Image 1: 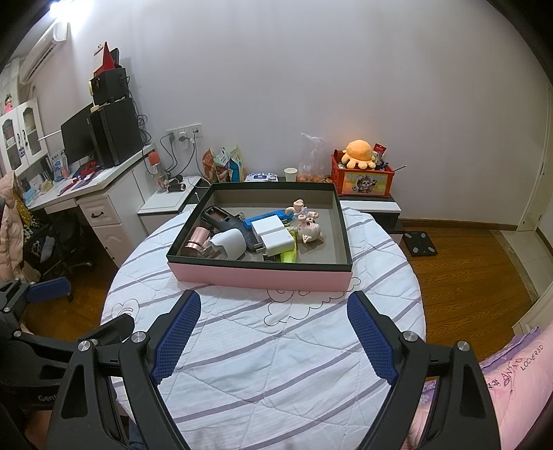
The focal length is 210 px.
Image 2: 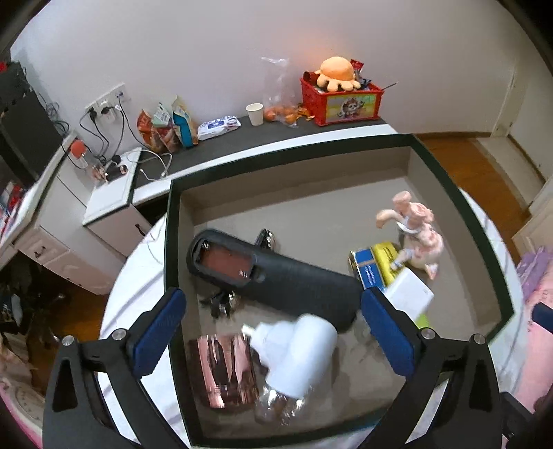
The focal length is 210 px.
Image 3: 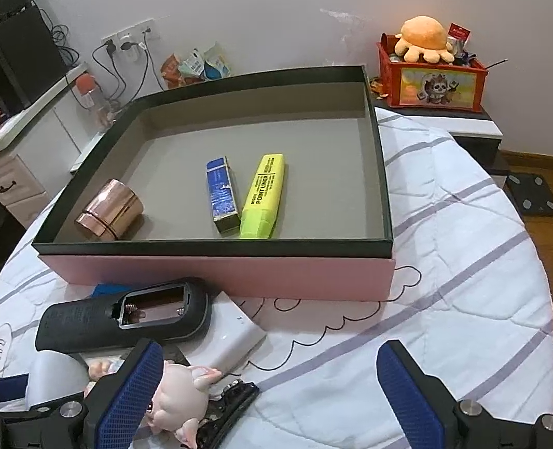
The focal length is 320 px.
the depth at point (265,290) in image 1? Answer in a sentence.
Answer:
I'd estimate 324 mm.
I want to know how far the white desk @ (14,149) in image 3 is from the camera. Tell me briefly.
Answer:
Somewhere near 765 mm.
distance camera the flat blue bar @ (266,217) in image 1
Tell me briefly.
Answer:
415 mm or so.
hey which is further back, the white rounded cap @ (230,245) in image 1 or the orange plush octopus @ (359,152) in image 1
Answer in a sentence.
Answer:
The orange plush octopus is farther.
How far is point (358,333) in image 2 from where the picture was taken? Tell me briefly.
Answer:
Estimated at 155 mm.
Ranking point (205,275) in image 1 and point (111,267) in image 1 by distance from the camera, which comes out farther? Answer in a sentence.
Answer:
It's point (111,267) in image 1.
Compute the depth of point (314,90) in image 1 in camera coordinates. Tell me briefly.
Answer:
937 mm from the camera.
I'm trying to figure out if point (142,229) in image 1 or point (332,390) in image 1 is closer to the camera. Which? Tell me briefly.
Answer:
Looks like point (332,390) in image 1.
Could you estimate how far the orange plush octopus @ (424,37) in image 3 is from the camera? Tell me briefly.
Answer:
About 765 mm from the camera.
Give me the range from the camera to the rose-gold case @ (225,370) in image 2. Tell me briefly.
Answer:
Depth: 116 mm.
